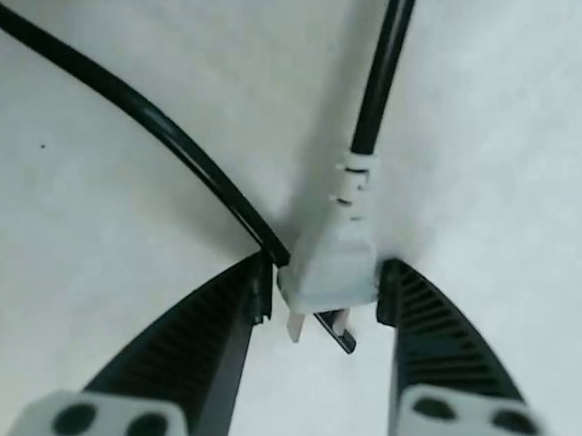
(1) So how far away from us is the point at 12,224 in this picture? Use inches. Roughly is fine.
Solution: 5 in, roughly.
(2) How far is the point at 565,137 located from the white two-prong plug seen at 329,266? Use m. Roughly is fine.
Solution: Somewhere around 0.06 m.
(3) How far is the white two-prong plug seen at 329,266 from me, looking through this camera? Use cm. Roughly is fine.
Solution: About 11 cm from the camera.
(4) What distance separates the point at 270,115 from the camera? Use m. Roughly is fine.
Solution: Estimated at 0.10 m.
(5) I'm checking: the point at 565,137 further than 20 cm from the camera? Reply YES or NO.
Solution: NO
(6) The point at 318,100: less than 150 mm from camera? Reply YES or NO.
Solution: YES
